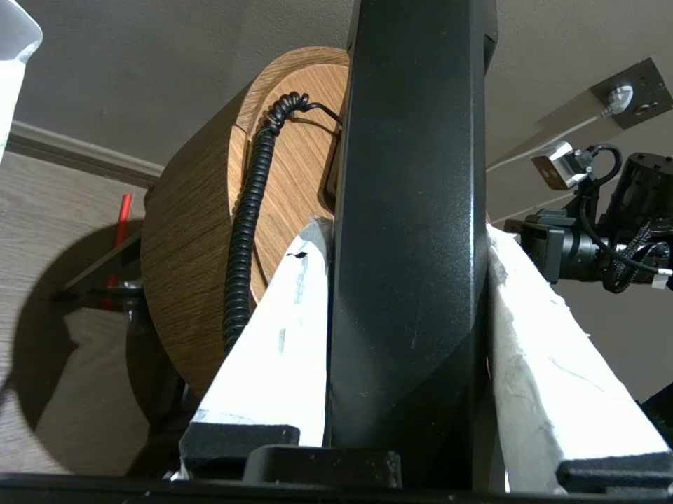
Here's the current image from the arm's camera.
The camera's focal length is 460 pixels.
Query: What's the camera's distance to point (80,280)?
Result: I'd say 0.720 m.
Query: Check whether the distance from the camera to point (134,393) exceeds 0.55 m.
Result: yes
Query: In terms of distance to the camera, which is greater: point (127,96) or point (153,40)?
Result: Point (127,96) sits farther back.
